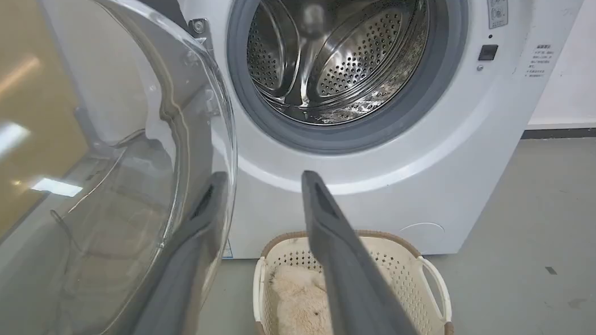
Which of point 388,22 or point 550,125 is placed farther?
point 550,125

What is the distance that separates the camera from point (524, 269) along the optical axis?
2.223 feet

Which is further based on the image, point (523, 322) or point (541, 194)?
point (541, 194)

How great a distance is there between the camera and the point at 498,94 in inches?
17.25

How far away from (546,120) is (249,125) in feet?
3.912

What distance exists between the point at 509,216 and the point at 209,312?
2.719ft

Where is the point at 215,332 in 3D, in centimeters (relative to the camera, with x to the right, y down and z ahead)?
(-16.7, 33.9, 55.6)

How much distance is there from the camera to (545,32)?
1.244 feet

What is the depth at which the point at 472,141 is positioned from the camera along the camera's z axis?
48.2cm

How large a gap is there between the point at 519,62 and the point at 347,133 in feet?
0.855

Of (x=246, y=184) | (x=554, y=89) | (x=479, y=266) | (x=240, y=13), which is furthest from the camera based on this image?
(x=554, y=89)

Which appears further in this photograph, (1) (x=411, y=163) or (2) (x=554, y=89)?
(2) (x=554, y=89)

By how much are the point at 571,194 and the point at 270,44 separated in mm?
999

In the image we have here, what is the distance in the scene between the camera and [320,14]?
0.710 meters

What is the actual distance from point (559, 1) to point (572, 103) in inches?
38.00

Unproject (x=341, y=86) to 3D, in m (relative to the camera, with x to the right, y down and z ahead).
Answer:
(0.126, -0.236, 0.823)

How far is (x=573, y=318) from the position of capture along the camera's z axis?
0.582 m

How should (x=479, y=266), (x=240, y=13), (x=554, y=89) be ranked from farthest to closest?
(x=554, y=89)
(x=479, y=266)
(x=240, y=13)

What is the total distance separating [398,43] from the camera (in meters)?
0.702

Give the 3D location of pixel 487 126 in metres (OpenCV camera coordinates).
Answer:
(0.303, -0.065, 0.466)

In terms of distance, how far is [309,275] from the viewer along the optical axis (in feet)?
1.721

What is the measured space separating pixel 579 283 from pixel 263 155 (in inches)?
30.12

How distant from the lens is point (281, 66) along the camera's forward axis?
30.58 inches
